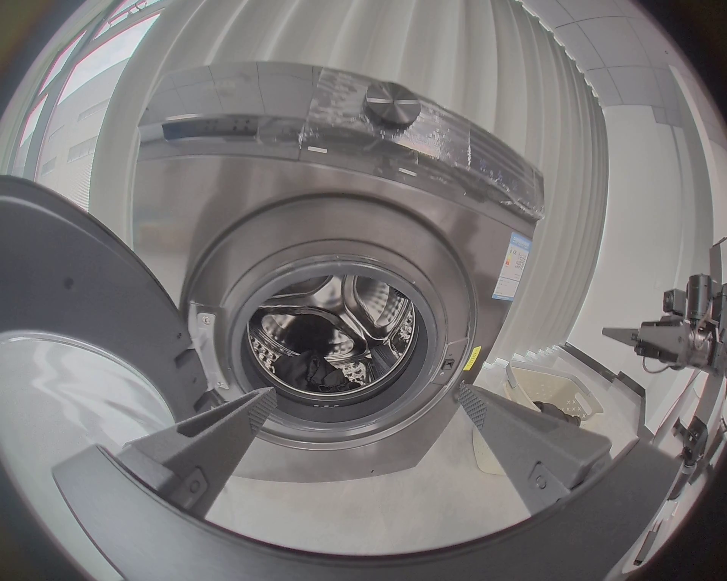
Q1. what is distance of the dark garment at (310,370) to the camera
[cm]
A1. around 48.2 centimeters

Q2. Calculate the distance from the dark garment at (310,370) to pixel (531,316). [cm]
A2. around 136.9 centimeters

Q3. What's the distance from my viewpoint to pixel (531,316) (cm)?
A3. around 104.5 centimeters

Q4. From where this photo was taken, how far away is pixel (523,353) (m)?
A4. around 1.233 meters

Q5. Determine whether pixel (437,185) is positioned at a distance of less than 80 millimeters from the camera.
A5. no

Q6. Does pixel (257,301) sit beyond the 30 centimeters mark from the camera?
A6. no

